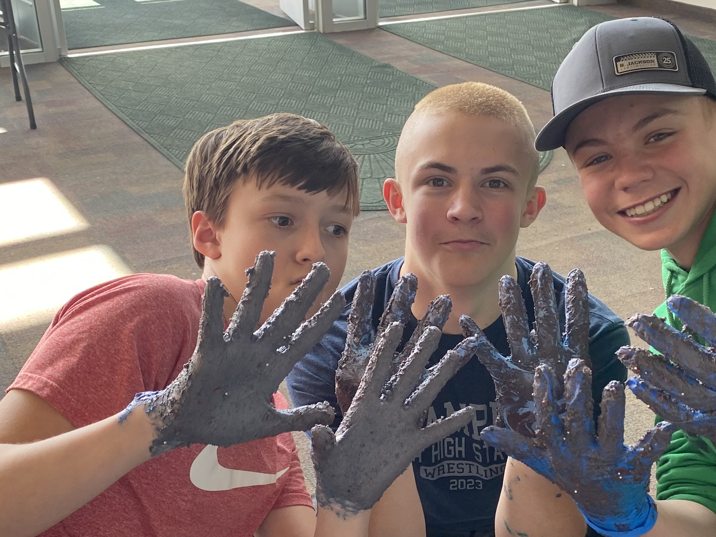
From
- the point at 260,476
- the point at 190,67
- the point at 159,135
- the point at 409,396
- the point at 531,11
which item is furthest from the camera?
the point at 531,11

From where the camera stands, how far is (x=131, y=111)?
5087 mm

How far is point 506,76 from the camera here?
17.8 feet

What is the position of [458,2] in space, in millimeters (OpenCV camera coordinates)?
(855, -2235, 7756)

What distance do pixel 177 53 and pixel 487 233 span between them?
5319mm

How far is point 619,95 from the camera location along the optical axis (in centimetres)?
112

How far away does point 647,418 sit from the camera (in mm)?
2297

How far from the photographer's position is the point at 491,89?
1414mm

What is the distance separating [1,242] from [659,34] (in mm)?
2914

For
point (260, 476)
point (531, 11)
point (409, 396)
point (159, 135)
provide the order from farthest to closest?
point (531, 11) → point (159, 135) → point (260, 476) → point (409, 396)

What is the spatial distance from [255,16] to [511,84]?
2.88 m

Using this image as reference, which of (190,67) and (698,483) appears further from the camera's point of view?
(190,67)

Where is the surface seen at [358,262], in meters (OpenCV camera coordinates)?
(0.01, -0.02, 3.22)

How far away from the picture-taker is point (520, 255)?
335 centimetres

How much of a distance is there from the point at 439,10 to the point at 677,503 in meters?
6.78

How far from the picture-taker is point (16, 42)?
4.92 meters

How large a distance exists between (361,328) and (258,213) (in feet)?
0.71

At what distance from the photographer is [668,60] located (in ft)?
3.65

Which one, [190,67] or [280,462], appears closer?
[280,462]

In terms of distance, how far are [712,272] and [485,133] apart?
0.39 metres

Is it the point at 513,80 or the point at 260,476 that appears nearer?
the point at 260,476

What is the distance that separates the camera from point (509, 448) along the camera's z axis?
944mm

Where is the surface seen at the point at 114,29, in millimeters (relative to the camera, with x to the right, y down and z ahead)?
(-1814, -1779, 7065)
